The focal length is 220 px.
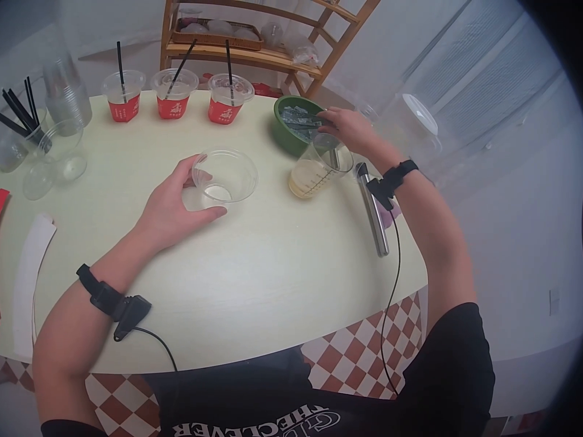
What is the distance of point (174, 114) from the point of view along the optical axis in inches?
15.21

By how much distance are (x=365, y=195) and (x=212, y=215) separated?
15.21 inches

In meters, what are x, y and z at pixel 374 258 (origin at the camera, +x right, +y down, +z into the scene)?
(0.196, 0.089, 0.491)

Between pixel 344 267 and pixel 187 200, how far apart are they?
1.081 ft

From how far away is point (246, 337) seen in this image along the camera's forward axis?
1.022ft

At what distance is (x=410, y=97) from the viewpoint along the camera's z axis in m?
0.44

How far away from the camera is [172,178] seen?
0.28 meters

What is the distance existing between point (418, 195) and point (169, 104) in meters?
0.49

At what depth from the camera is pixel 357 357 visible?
3.658 feet

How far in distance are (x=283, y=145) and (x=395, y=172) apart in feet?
0.85

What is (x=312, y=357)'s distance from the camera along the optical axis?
40.30 inches

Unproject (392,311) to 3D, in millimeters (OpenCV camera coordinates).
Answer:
(711, 616, 1328)

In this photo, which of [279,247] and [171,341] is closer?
[171,341]

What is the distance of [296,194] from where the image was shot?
0.46 metres

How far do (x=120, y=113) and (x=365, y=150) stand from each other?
0.49 m

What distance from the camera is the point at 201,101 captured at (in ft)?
1.42

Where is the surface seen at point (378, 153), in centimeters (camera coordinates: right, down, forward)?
(16.9, -12.3, 39.6)

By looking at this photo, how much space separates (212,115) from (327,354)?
1220mm

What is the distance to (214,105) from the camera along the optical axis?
1.325ft
